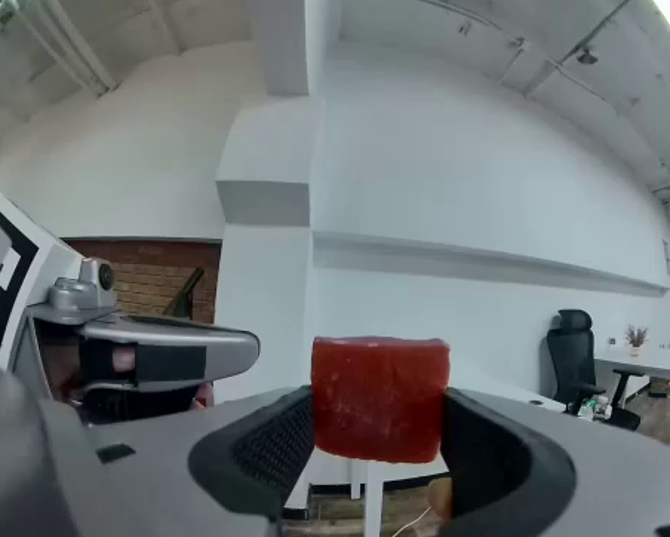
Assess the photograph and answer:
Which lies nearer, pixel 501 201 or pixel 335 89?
pixel 501 201

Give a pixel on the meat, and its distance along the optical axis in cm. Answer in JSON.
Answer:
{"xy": [378, 396], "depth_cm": 8.3}

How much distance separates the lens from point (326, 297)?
114.2cm

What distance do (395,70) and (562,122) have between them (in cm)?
167.8

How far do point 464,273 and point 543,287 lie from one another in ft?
2.213

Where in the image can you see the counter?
(366, 528)

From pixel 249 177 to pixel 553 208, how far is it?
1.819 m

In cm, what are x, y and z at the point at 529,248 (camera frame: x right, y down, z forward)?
(113.5, -13.3, 100.6)

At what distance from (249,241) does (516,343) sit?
162.1cm

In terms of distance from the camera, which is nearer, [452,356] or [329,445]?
[329,445]

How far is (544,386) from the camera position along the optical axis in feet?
3.296

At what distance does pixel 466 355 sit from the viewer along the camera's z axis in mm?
1072

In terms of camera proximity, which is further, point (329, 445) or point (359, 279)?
point (359, 279)

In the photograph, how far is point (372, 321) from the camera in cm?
111.8

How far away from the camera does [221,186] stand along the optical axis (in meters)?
0.902

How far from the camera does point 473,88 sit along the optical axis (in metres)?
1.219

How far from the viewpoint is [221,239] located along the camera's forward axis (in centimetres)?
106.0

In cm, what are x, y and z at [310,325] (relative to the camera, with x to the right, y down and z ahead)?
(-12.5, 27.9, 109.5)

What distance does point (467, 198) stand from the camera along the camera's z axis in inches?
41.70
